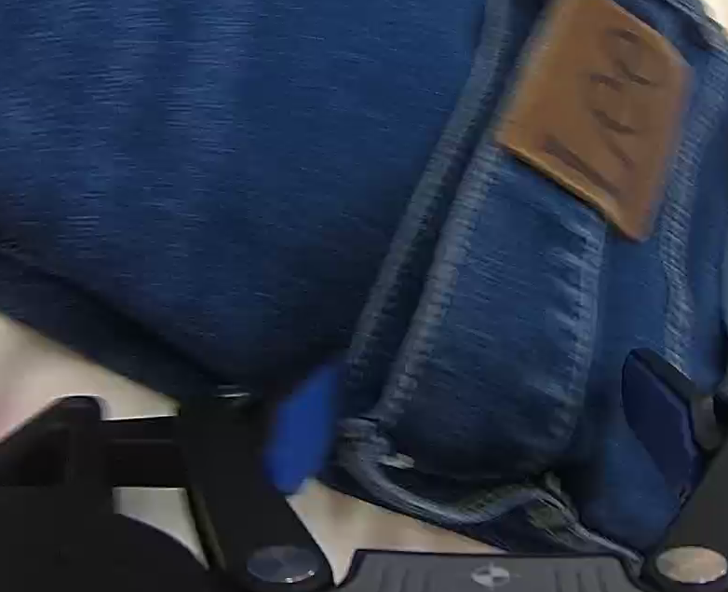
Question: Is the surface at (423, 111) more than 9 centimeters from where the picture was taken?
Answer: yes

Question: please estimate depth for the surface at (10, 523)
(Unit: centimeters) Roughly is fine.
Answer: 7 centimeters

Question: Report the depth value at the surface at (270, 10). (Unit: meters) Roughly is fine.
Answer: 0.15 meters

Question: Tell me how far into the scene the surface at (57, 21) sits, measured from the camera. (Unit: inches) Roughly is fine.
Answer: 5 inches

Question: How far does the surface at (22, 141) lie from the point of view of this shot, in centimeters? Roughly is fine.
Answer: 11 centimeters

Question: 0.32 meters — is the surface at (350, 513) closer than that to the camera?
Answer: yes

